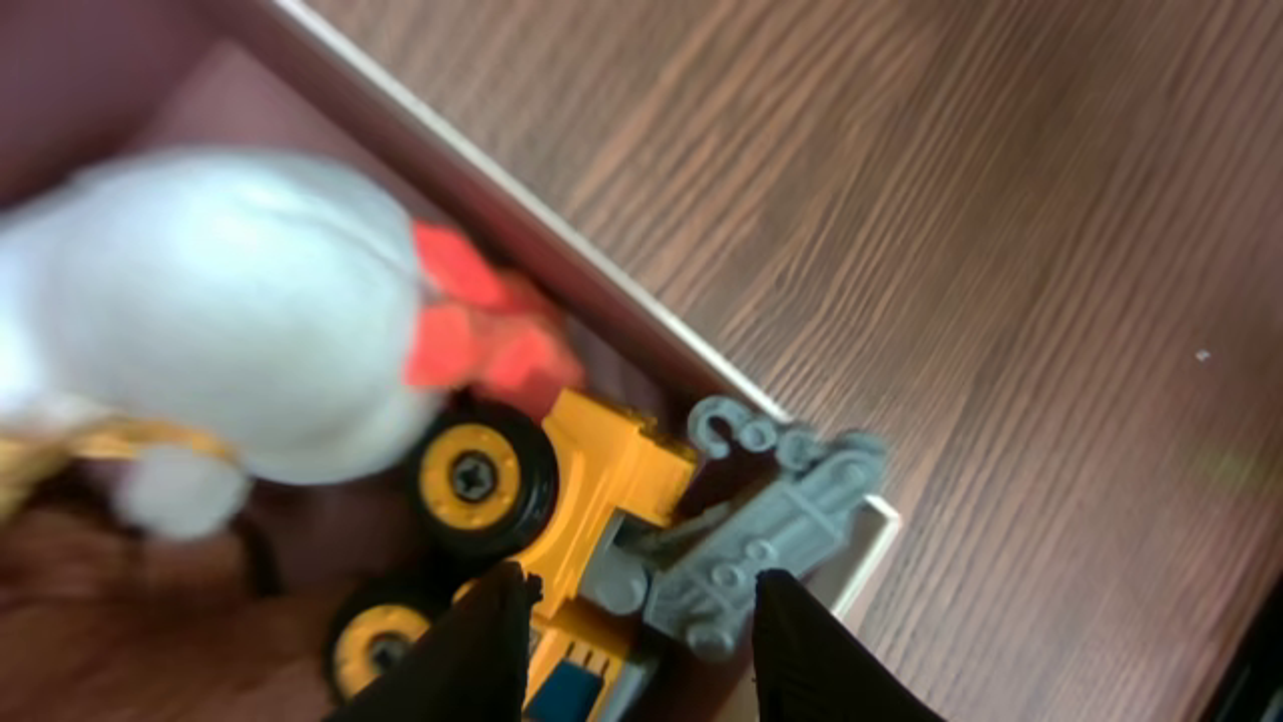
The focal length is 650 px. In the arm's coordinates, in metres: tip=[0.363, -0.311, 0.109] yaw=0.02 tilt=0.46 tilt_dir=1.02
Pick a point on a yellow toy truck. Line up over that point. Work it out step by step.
Yellow toy truck: pixel (550, 498)
Going straight down, the gripper lands at: (581, 501)
Gap right in the image: about -0.007 m
Gap up in the image: about 0.001 m
Image right, in the arm's axes = (cos(yaw), sin(yaw)) = (cos(0.02), sin(0.02)) = (1.000, 0.020)
Image up, in the arm's axes = (-sin(yaw), cos(yaw)) = (-0.020, 1.000)
Move = gap right * image right + gap up * image up = -0.007 * (1.000, 0.020) + 0.001 * (-0.020, 1.000) = (-0.007, 0.001) m
New position = tip + move = (0.363, -0.311) + (-0.007, 0.001) = (0.356, -0.310) m
Length of the move = sqrt((-0.007)^2 + 0.001^2) = 0.007 m
Already lined up (within 0.02 m)? 0.007 < 0.02, so yes
